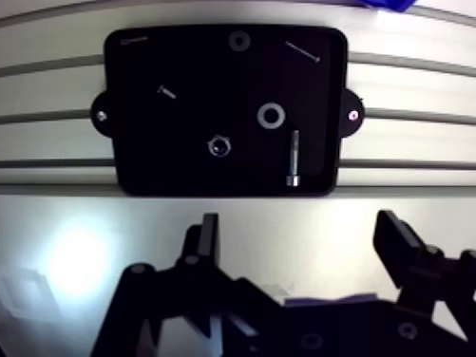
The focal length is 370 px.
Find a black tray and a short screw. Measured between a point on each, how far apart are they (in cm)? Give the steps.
Black tray: at (148, 142), depth ≈ 31.4 cm
Short screw: at (167, 91), depth ≈ 29.7 cm
Difference across the image ≈ 4.6 cm
Depth difference = 31.4 − 29.7 = 1.7 cm
Distance = √(difference across the image² + depth difference²) = √(4.6² + 1.7²) = 4.9 cm
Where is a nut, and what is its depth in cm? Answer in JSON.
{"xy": [218, 145], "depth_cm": 31.7}
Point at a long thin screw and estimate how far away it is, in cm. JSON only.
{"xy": [304, 51], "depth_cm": 28.3}
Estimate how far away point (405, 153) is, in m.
0.327
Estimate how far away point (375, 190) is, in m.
0.343
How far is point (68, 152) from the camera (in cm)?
33.4
